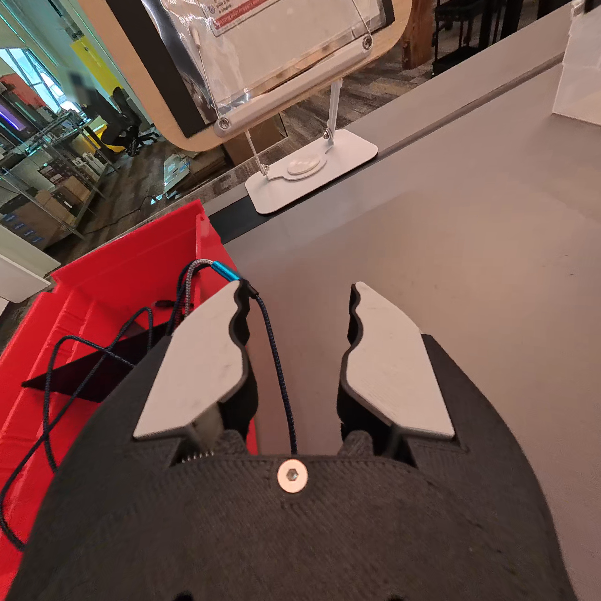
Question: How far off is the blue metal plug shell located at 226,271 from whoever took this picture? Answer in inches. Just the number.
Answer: 7.1

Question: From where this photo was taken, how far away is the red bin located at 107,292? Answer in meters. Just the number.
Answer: 0.340

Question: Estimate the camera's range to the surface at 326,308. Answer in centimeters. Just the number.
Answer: 26.9

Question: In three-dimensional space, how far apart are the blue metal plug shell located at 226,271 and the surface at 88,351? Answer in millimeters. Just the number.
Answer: 251

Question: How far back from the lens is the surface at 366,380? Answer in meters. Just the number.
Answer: 0.074

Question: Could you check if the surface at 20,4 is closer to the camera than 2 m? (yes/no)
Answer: no

